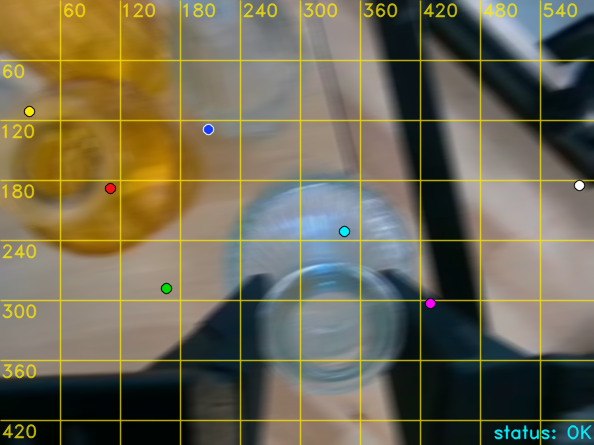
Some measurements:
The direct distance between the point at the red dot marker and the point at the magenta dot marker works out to 10.9 centimetres.
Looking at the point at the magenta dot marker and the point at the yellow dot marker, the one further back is the point at the yellow dot marker.
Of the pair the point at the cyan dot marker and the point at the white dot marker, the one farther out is the point at the white dot marker.
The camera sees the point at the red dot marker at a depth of 13.6 centimetres.
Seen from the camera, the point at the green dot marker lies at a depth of 23.9 centimetres.
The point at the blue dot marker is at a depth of 23.2 centimetres.
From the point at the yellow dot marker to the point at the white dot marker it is 32.2 centimetres.
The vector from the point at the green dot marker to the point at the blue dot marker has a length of 9.8 centimetres.
